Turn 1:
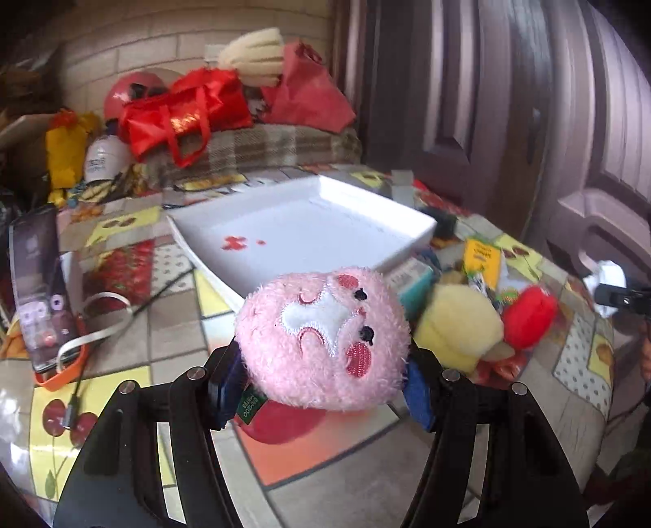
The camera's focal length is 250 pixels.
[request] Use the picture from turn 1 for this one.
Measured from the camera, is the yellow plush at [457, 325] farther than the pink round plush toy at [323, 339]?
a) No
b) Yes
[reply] b)
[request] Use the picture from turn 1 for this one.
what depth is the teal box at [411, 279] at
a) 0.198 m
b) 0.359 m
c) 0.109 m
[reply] a)
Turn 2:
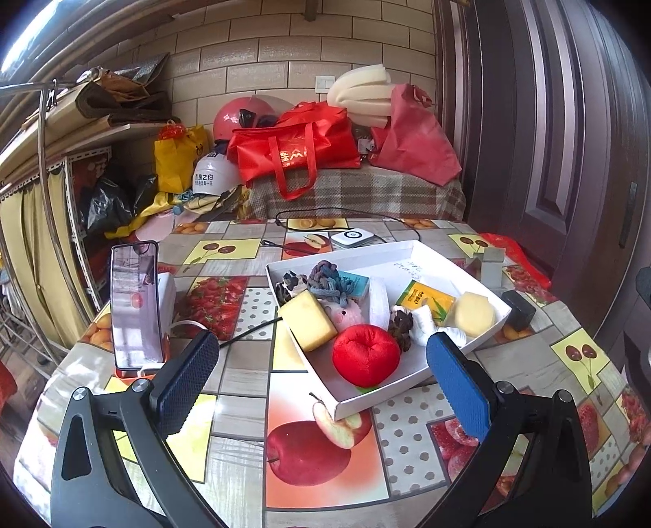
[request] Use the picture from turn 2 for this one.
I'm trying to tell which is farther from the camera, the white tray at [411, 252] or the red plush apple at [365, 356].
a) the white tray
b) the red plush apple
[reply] a)
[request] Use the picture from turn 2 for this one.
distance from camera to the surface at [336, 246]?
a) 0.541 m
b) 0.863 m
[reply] a)
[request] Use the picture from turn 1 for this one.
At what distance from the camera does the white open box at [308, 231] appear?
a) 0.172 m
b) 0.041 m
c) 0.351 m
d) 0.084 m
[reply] c)
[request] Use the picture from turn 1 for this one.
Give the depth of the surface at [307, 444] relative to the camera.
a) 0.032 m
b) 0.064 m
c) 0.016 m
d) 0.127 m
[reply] d)
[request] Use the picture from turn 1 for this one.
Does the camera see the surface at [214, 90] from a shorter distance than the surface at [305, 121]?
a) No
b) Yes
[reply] b)
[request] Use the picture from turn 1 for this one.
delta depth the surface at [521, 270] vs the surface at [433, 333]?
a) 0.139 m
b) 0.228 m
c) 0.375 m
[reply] a)
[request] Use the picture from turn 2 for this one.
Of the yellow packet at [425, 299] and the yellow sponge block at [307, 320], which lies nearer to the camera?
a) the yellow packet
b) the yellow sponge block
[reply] b)
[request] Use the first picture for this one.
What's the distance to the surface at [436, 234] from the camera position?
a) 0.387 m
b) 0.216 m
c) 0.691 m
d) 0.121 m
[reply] a)
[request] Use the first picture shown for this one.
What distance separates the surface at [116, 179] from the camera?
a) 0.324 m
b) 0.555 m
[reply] b)
